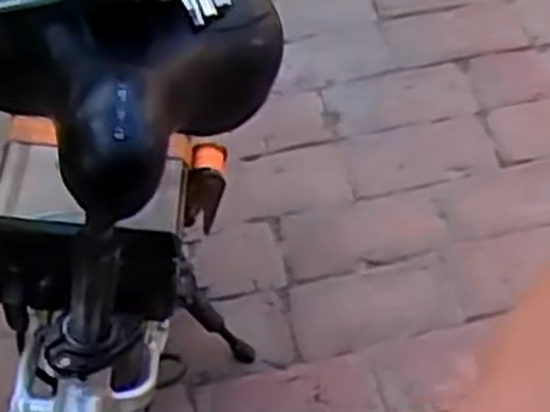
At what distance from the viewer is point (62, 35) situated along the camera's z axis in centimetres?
54.9

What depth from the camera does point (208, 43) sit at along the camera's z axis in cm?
57.8

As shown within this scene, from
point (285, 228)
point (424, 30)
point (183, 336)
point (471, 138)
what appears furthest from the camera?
point (424, 30)

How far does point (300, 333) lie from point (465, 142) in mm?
478

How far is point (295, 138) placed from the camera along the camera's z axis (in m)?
1.55

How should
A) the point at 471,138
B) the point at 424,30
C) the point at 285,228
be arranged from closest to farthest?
1. the point at 285,228
2. the point at 471,138
3. the point at 424,30

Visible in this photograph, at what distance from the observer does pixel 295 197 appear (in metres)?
1.46

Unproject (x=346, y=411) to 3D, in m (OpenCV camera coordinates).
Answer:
(0.100, 0.285, 1.272)

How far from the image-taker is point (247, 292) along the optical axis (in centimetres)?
136.7

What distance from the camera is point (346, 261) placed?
140.9 centimetres

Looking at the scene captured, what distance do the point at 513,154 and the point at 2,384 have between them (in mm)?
883

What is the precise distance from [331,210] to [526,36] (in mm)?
558

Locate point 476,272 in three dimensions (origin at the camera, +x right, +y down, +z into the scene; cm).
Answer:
(30.1, 9.9, 137.7)

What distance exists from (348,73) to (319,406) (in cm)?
64.8

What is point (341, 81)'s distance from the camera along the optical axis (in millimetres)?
1643

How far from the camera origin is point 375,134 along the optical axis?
1577 millimetres

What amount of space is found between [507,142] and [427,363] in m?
0.46

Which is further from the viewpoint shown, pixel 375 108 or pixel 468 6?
pixel 468 6

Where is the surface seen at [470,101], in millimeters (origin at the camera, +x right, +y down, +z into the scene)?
(344, -184, 1630)

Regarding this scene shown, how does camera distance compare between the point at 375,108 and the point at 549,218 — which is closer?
the point at 549,218

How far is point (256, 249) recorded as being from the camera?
1395mm

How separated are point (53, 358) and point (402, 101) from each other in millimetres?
1058
